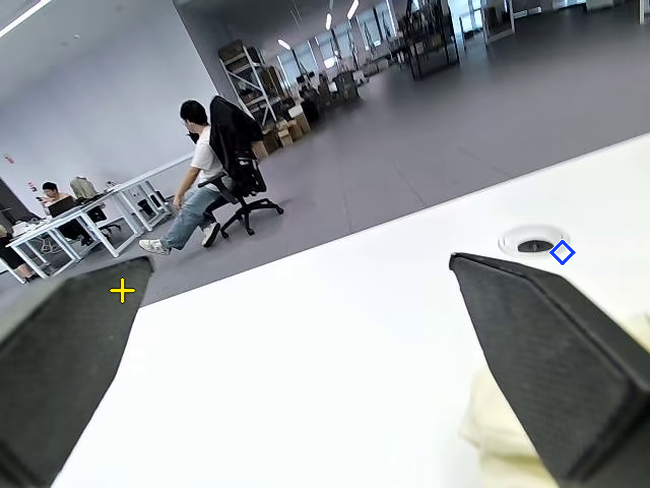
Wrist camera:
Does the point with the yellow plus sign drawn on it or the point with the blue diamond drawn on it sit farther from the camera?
The point with the blue diamond drawn on it.
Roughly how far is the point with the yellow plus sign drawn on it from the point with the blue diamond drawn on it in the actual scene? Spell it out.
Thirty-eight centimetres.
